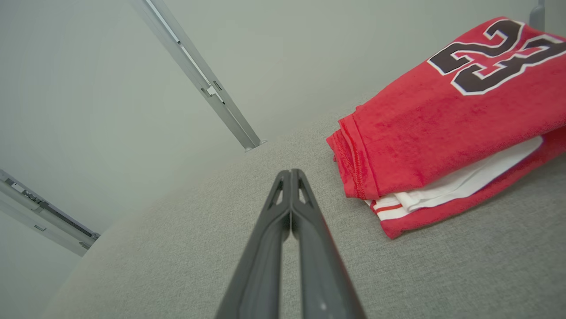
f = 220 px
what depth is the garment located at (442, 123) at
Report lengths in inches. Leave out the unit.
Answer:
7.7
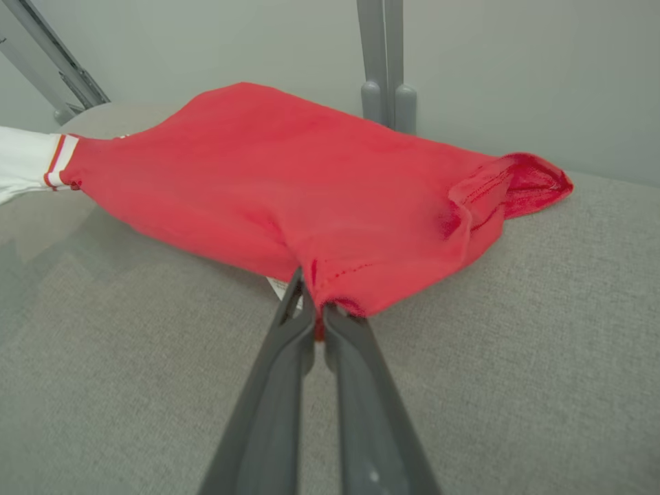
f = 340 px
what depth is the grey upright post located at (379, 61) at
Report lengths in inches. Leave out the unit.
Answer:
23.9
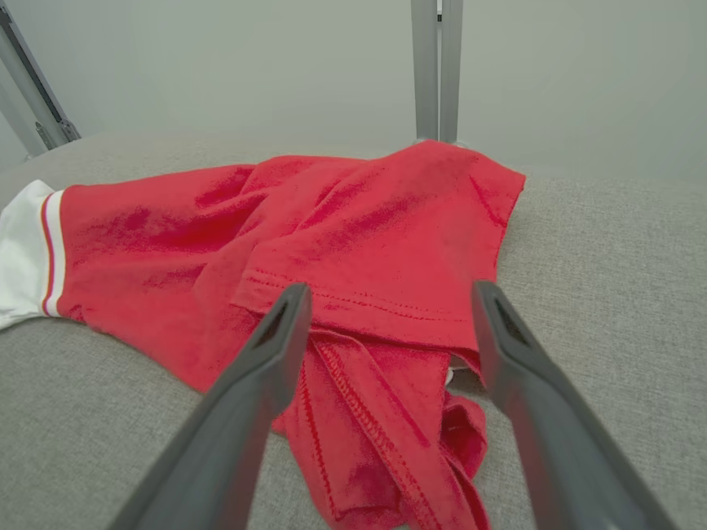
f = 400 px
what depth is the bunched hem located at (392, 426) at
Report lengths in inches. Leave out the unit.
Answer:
5.6
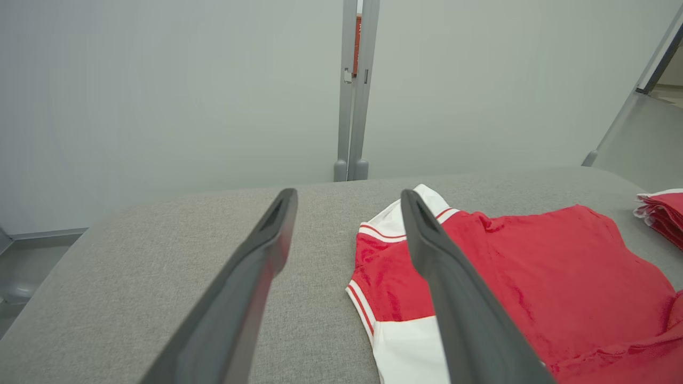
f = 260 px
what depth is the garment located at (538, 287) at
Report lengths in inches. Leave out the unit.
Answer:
12.0
